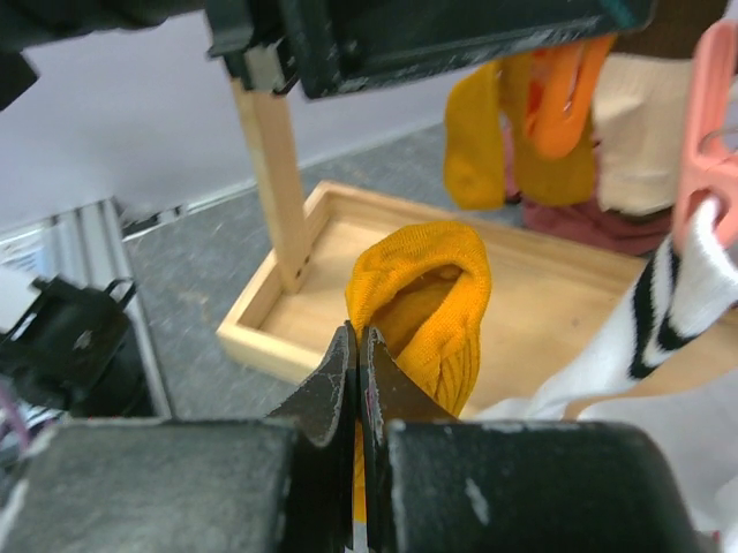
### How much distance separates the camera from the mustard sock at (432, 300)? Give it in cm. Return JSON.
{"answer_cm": 15.6}

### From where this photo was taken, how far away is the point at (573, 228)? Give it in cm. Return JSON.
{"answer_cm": 54.3}

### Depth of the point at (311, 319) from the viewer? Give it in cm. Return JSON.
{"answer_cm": 48.9}

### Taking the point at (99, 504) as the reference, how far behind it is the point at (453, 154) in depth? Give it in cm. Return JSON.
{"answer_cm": 39.8}

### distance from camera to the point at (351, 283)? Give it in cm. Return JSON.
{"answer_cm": 14.9}

